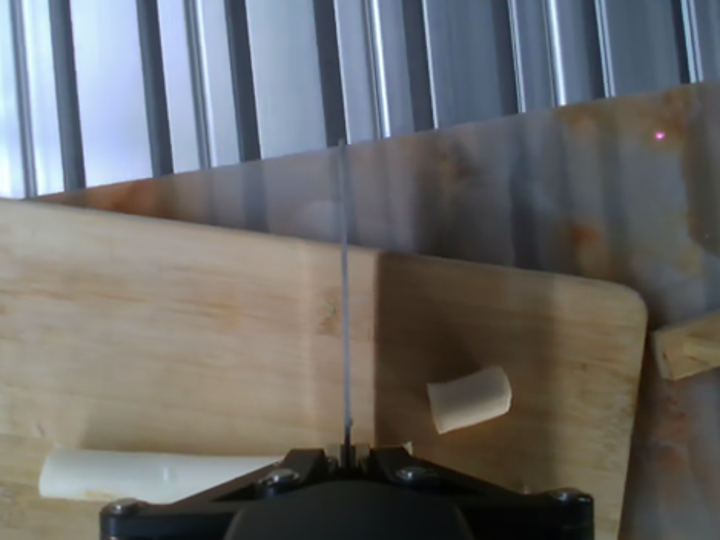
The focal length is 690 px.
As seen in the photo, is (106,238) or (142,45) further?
(142,45)

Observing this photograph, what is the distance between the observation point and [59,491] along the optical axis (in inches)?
10.90

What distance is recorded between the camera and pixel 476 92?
1.019ft

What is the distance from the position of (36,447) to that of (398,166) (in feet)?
0.64

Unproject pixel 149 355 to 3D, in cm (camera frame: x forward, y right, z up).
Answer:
(29.2, -8.8, -3.6)

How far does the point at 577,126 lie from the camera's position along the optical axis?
0.31 meters

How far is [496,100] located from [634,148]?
64mm

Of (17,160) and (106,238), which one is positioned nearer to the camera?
(106,238)

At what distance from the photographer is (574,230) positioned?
30.7cm

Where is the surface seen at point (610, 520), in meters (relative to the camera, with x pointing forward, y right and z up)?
(0.287, 0.103, -0.103)

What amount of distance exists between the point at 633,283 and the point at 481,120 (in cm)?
9.8

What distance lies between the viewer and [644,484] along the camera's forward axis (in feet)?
1.00

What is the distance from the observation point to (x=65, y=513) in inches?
11.47

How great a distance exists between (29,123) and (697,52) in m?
0.30

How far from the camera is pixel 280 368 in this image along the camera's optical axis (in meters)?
0.29

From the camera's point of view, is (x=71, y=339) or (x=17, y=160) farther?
(x=17, y=160)

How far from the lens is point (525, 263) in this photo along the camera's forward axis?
0.31 meters

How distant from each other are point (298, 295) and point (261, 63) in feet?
0.35

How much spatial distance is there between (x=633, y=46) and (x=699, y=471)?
190 mm

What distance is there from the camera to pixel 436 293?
29.1 centimetres

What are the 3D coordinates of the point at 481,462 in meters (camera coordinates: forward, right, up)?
(0.289, 0.050, -0.080)
